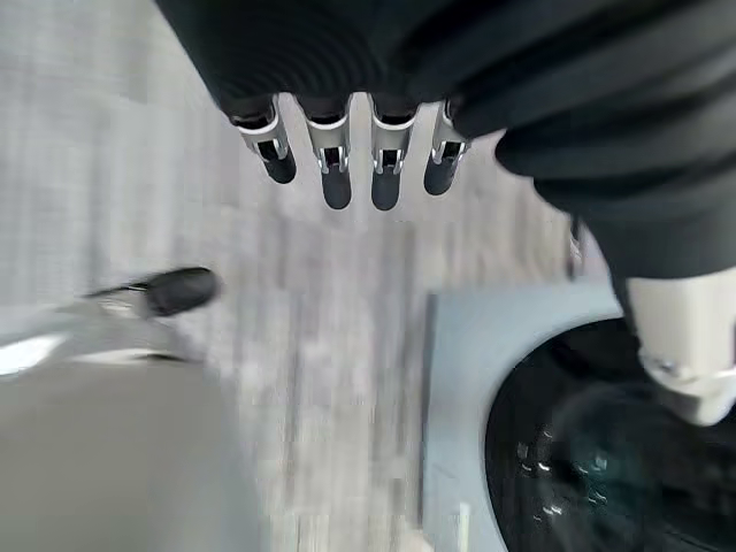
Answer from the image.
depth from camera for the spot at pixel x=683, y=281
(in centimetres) 8.6
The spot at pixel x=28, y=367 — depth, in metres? 0.169
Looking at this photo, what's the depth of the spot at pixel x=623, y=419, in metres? 0.455
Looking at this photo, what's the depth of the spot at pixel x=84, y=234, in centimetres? 47.4
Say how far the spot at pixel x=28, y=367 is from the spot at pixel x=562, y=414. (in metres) 0.553
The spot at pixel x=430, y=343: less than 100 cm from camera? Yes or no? yes
